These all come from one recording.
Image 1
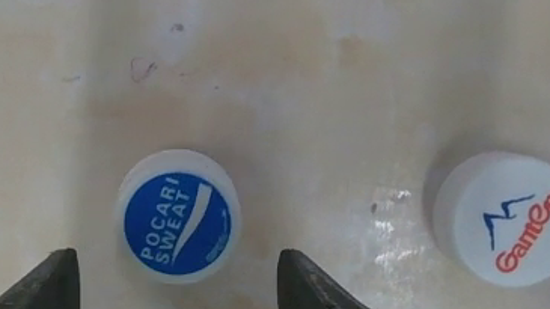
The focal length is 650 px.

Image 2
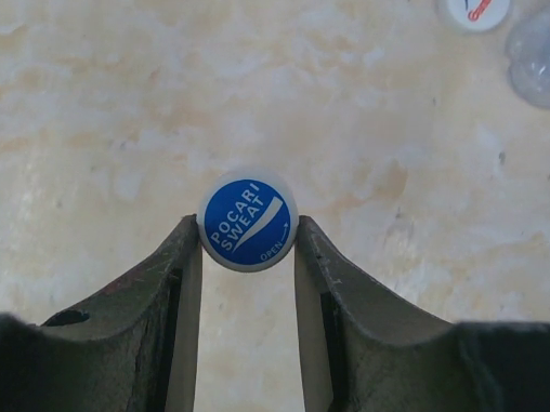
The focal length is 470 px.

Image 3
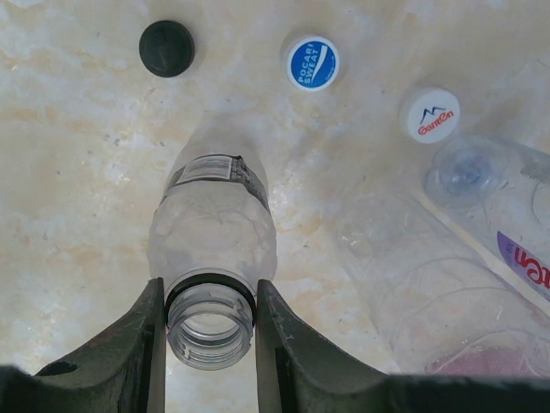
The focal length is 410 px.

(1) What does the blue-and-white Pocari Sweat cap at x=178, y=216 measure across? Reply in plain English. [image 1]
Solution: My estimate is 28mm.
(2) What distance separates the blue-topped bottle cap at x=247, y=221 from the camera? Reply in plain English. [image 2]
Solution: Estimated at 138mm.
